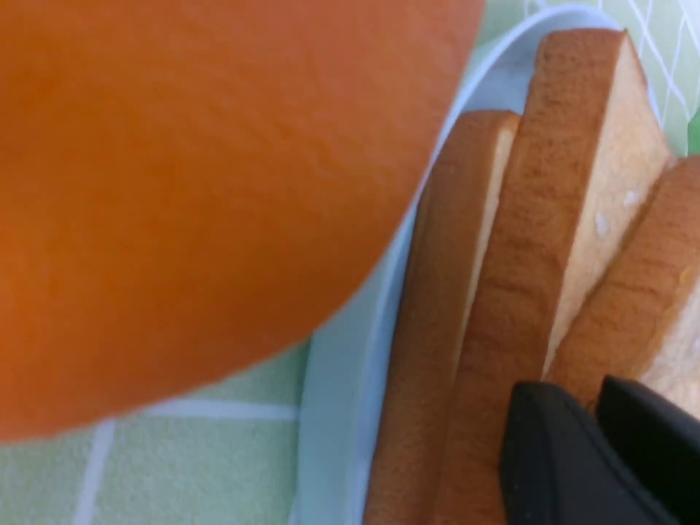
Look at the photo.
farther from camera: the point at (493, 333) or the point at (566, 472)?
point at (493, 333)
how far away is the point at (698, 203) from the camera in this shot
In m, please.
0.164
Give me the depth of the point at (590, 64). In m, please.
0.143
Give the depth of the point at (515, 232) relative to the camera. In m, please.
0.137
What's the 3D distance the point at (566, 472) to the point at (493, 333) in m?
0.045
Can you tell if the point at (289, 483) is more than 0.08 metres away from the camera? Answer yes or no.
yes
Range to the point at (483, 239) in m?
0.139
